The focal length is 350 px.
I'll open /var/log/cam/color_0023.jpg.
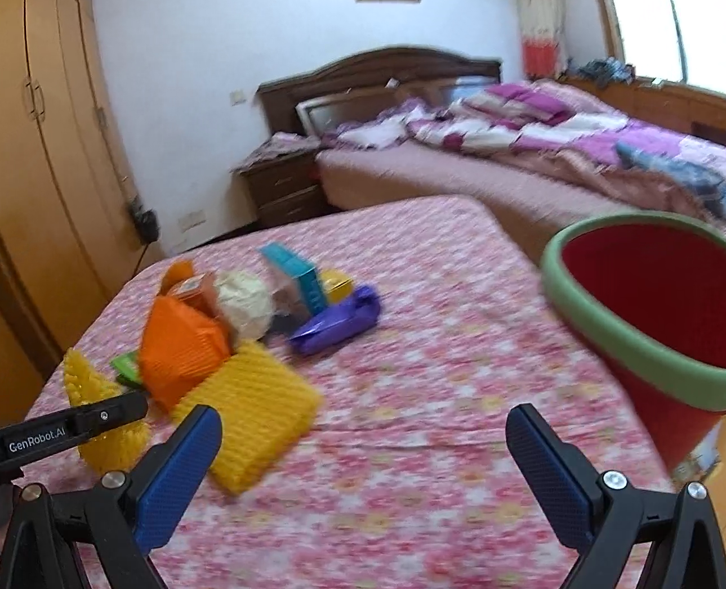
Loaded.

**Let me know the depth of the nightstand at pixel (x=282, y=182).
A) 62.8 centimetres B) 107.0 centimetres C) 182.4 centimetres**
C

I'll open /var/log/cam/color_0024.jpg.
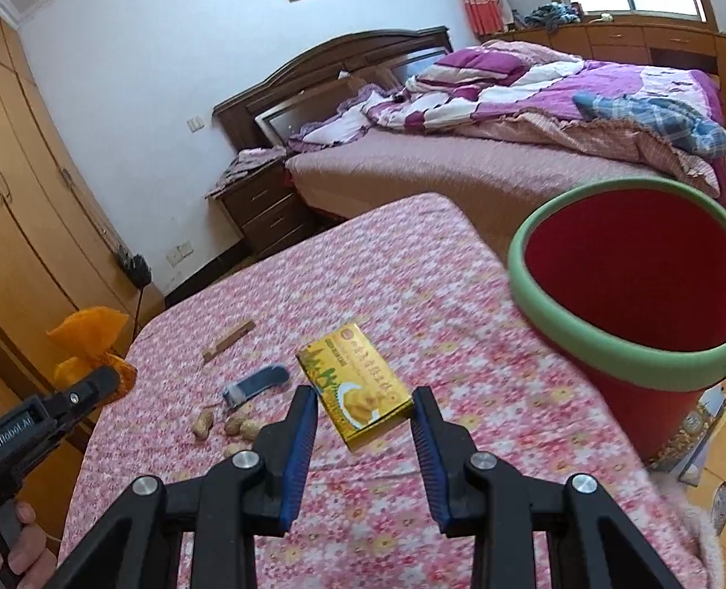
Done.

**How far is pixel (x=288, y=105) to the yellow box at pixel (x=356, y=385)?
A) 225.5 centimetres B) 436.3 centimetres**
A

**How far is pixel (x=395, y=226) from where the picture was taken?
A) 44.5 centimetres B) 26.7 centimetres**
A

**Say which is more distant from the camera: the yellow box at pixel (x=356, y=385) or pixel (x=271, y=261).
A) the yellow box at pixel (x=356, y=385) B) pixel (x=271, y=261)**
B

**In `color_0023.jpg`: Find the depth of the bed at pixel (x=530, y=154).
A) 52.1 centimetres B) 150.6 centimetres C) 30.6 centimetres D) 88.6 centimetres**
D

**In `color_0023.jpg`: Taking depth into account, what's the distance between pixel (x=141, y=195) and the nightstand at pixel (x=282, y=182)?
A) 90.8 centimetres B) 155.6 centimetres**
A

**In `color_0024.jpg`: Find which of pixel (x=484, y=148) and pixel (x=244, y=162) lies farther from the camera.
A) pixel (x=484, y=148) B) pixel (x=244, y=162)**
B

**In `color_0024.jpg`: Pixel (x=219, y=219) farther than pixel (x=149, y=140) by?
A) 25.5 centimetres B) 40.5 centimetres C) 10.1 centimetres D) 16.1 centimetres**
B

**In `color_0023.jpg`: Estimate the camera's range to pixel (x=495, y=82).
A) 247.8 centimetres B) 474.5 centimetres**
A

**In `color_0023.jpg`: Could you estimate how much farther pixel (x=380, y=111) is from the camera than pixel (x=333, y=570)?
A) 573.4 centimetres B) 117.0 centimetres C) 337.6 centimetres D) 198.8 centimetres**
D

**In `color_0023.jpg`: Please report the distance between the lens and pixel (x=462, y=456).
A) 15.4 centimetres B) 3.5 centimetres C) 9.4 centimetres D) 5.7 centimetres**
A

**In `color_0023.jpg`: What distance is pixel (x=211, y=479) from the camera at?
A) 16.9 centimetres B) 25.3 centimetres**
A

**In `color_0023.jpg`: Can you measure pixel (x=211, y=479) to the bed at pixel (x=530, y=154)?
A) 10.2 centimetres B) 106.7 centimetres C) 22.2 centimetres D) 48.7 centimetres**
B

